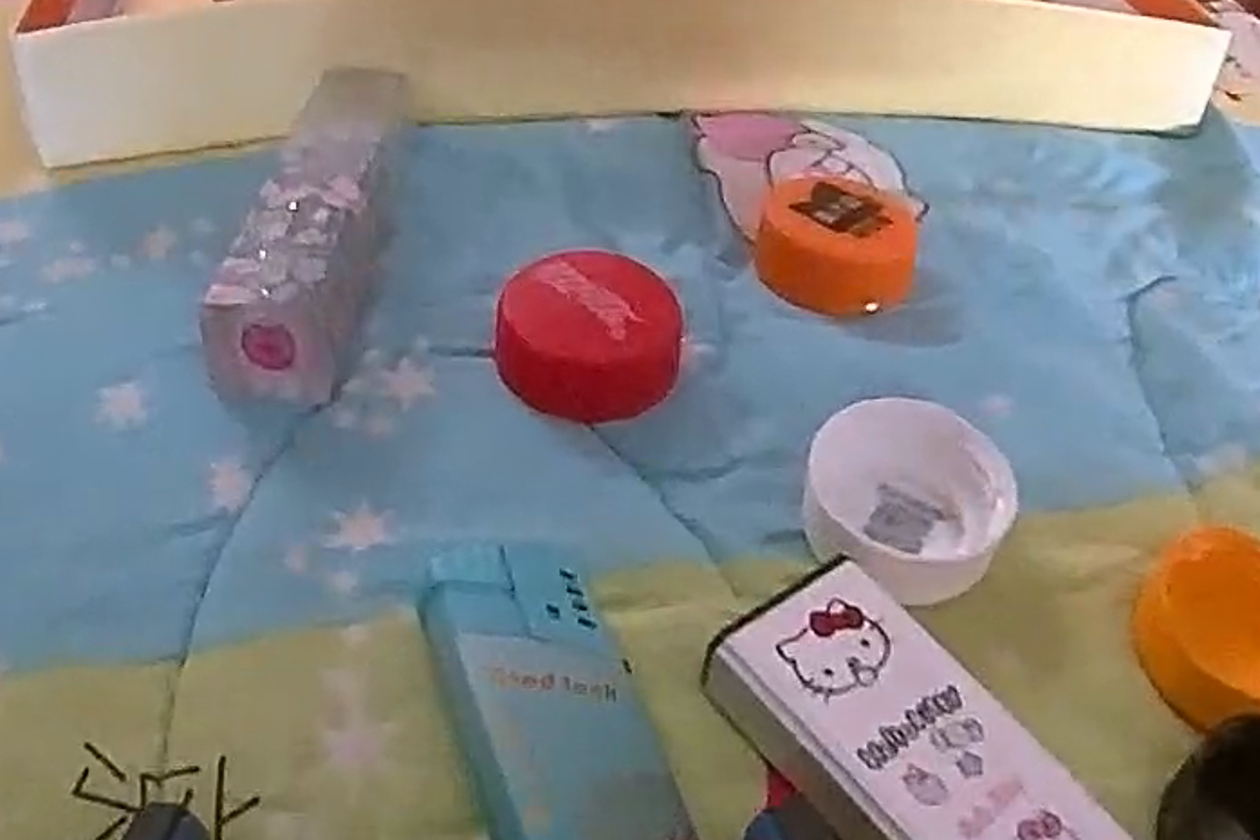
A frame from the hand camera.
Which way, rightward or leftward in the camera's view, must the red cap at pixel <587, 329> be slid to knock into the white cap at pixel <908, 492>?
Answer: rightward
If an object sitting exactly at the photo's centre swapped places with the white Hello Kitty box at pixel <948, 802>, which way would that object move, left or right?
Answer: right
To centre the white Hello Kitty box at pixel <948, 802>, which direction would be productive to pan, right or left?
Answer: right
Reading the image from its top edge downward, does the white cap at pixel <908, 492> come before the red cap at pixel <587, 329>?
Answer: no
An arm moving in from the image's right side grabs the first object it reaches horizontally. Which is it, the white cap at pixel <908, 492> or the red cap at pixel <587, 329>?
Answer: the white cap
